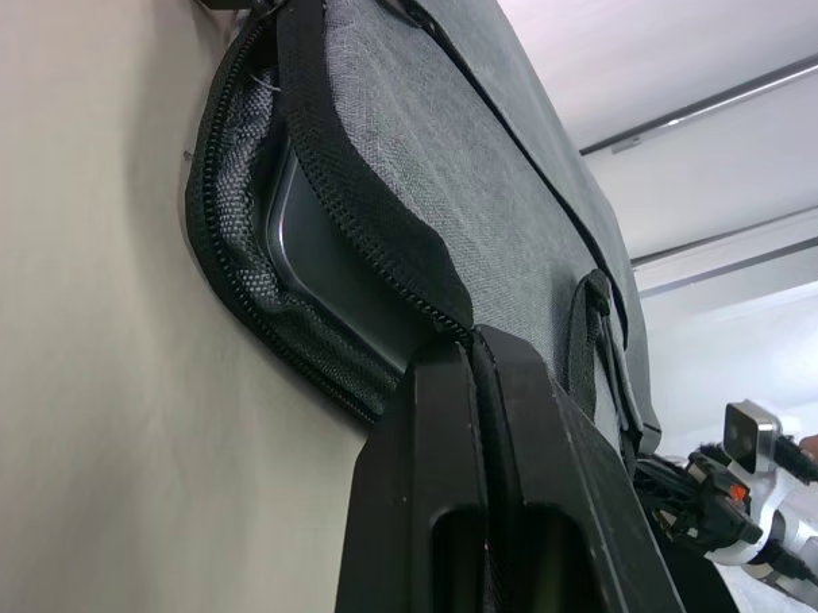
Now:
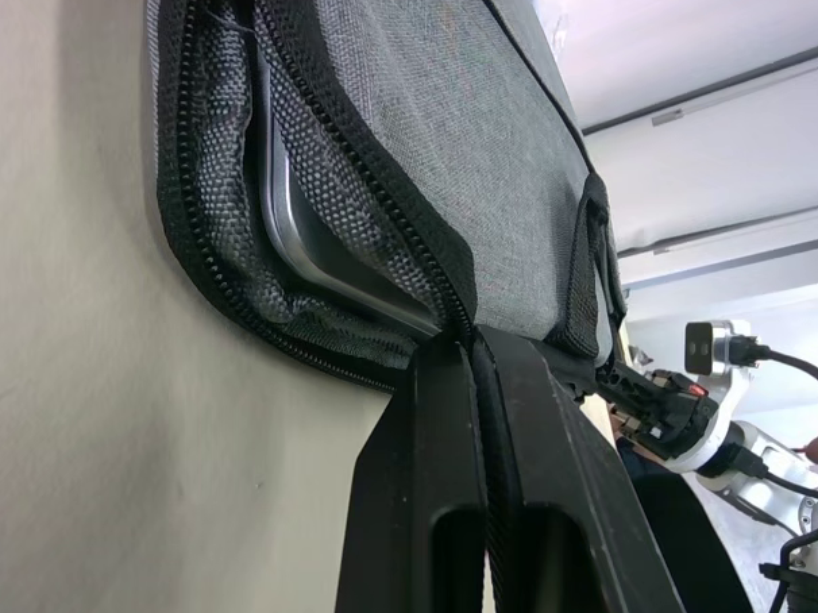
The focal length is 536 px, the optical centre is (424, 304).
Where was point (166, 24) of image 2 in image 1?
moved
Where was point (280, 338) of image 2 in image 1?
on the gripper
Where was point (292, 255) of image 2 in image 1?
moved
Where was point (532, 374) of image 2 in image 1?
on the gripper
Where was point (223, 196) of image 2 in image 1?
moved
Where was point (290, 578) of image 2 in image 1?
out of view
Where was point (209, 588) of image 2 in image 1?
out of view
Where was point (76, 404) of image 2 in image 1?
out of view
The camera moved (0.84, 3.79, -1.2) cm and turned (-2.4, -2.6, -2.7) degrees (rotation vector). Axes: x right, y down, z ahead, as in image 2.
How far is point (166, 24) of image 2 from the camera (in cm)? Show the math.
Same point in image 1: it moved, so can't triangulate
Estimated depth ~ 9.2 cm
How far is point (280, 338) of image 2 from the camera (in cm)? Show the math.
Same point in image 1: it moves with the camera, so can't triangulate
Estimated depth ~ 11.3 cm
